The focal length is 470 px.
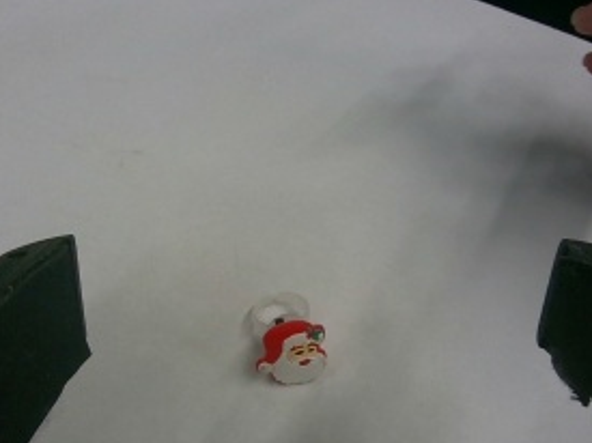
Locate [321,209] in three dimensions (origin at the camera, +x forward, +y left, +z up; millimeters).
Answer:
(210, -11, 5)

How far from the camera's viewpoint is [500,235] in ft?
0.722

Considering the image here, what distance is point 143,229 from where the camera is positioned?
0.602 ft

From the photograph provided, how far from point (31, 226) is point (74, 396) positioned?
73 millimetres

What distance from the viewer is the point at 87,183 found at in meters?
0.194

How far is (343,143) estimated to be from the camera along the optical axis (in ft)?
0.805

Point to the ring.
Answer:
(291,343)

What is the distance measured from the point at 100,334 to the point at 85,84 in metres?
0.147

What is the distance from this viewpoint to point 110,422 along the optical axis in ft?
0.437

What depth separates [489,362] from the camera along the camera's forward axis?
0.174 m

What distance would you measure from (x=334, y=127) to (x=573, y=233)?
12.7 centimetres

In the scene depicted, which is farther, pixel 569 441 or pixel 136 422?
pixel 569 441

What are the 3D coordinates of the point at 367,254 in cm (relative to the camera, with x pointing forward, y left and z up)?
(19.7, -2.9, -1.4)

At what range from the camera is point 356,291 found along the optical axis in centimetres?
18.3

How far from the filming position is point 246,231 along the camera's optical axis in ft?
0.634

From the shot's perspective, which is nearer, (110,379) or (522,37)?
(110,379)

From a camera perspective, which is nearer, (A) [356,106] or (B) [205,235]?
(B) [205,235]

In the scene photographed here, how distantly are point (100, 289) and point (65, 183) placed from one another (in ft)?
0.186
